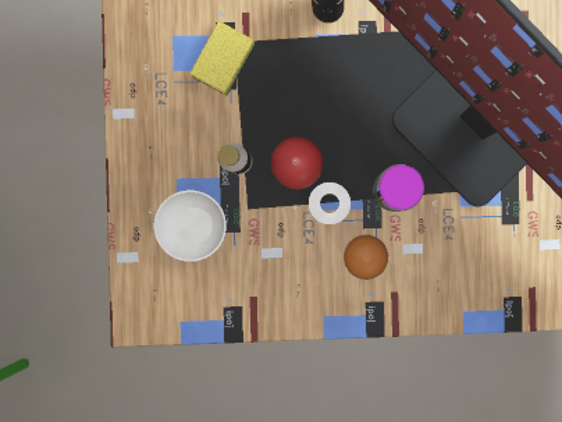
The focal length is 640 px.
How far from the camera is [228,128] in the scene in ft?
3.518

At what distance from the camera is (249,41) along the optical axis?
104.1cm

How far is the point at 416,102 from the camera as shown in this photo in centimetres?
103.5

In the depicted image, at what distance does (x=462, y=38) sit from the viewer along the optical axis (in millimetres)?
727

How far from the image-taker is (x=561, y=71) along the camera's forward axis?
585mm

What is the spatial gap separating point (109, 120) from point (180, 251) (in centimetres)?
24.4

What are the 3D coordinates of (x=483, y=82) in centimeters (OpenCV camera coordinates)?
(25.7, -16.4, 78.4)

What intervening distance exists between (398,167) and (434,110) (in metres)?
0.173

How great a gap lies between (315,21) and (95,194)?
94.2 centimetres

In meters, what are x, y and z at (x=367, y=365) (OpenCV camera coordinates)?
(0.237, 0.422, 1.718)

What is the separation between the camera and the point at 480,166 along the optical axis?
1.026 m

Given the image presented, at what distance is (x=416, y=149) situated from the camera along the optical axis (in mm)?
1036

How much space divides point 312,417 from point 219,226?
2.879ft

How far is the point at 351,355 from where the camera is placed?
1.722 m

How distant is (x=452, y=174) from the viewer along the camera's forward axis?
1029 mm

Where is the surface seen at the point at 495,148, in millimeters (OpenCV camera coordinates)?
(357, -105, 1024)
